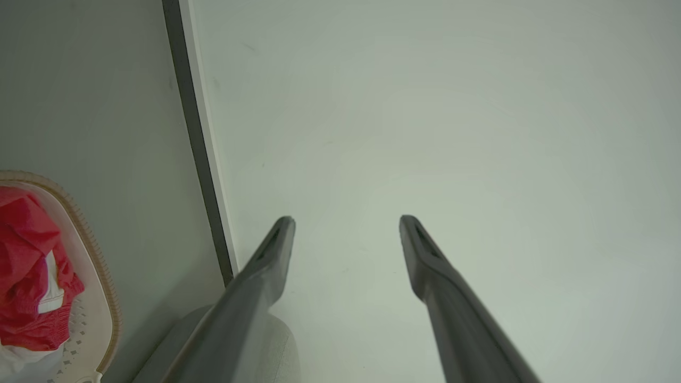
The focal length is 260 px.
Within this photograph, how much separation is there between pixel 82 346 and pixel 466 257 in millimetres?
849

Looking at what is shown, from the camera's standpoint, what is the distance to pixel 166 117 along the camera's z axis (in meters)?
0.602

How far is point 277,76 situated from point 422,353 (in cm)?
106.7

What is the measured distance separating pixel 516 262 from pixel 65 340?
0.978 meters

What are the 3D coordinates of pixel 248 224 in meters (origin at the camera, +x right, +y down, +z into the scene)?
(-0.285, 0.063, 0.797)

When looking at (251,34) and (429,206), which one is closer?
(251,34)

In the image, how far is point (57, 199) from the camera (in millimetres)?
273

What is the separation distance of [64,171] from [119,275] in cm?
23.4

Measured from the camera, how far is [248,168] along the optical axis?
0.709 meters

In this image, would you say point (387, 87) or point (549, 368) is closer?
point (387, 87)

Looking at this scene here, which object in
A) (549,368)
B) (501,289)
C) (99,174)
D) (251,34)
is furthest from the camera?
(549,368)

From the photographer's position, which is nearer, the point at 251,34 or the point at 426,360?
the point at 251,34

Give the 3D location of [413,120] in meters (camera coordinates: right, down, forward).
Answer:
(0.167, -0.195, 0.604)

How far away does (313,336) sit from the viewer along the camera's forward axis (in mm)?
1017

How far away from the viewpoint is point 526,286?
0.786 metres

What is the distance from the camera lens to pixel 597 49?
0.489 metres

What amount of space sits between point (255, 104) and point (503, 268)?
2.723 ft

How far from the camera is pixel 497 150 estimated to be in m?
0.611

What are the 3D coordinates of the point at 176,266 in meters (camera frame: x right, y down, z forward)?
(-0.441, 0.169, 0.682)

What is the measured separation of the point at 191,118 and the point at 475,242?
83.6 centimetres

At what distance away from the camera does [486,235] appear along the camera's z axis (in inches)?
28.41

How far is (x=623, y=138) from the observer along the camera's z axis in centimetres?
55.7

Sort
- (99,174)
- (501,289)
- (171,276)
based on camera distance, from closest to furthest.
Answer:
(99,174) → (171,276) → (501,289)
